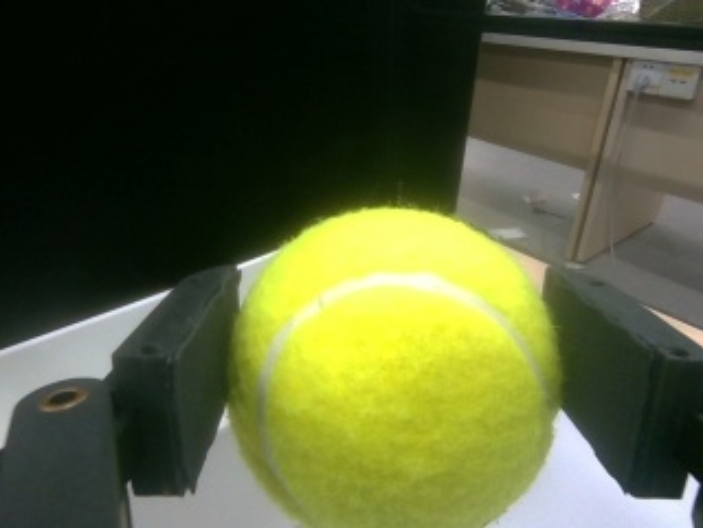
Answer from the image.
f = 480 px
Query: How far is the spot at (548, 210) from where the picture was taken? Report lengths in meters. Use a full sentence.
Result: The spot at (548, 210) sits 2.137m from the camera.
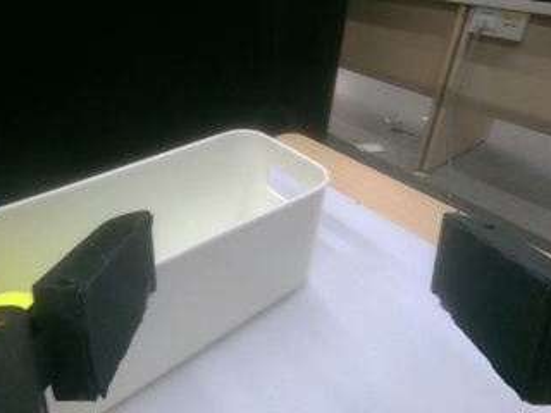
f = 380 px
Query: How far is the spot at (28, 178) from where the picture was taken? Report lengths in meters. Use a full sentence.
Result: The spot at (28, 178) sits 0.867m from the camera.
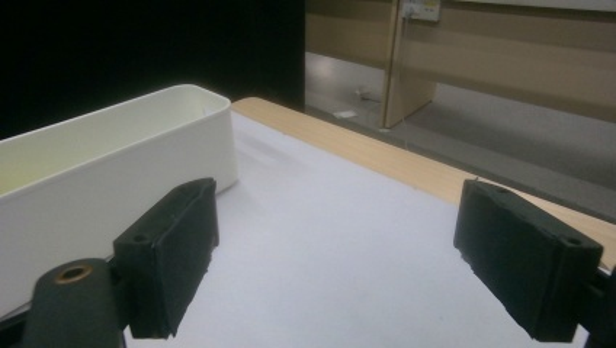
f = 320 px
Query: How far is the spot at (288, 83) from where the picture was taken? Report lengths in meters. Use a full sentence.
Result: The spot at (288, 83) sits 1.449m from the camera.
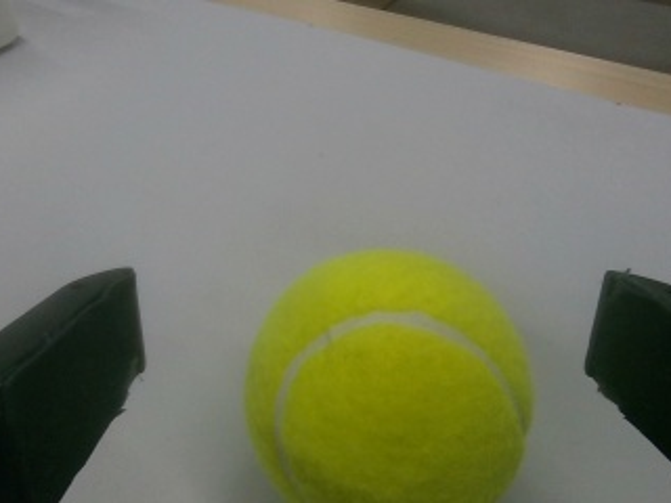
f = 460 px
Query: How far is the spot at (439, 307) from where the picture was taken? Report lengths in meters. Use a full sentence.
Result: The spot at (439, 307) sits 0.092m from the camera.
